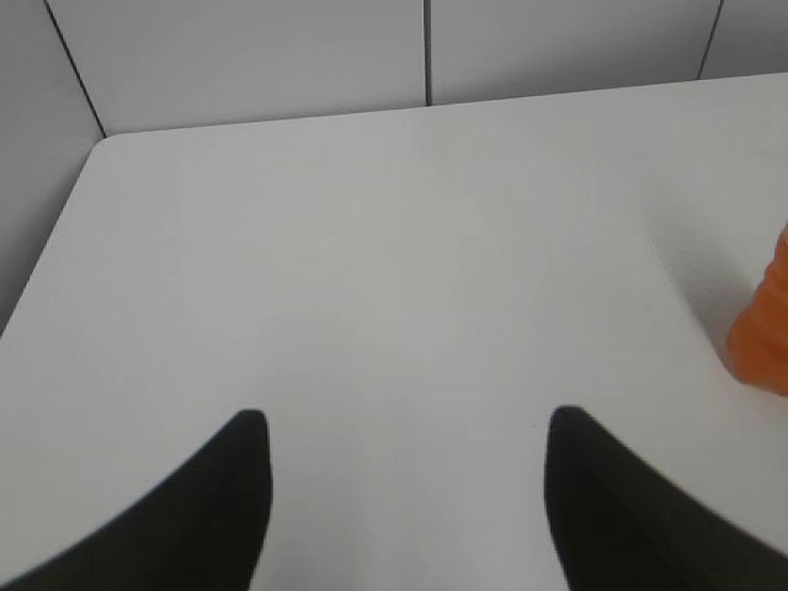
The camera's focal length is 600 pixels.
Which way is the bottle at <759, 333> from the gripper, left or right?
right
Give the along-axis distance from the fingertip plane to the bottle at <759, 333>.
approximately 26.2 cm
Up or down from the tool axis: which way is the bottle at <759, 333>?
down
